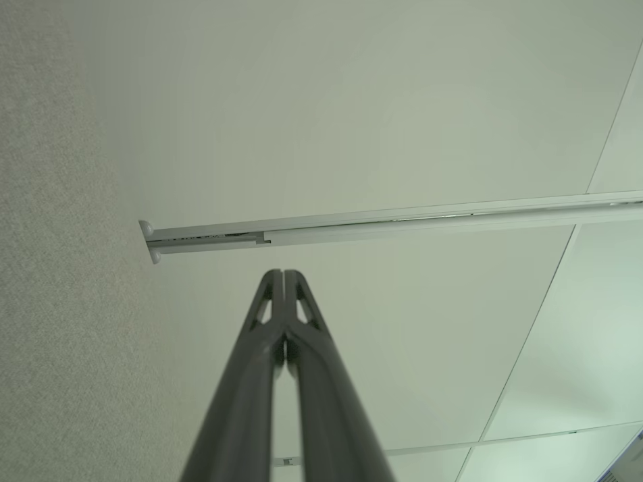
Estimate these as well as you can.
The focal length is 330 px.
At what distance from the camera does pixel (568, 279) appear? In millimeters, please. 963mm
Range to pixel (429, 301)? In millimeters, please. 952mm
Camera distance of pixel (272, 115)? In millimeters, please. 661mm
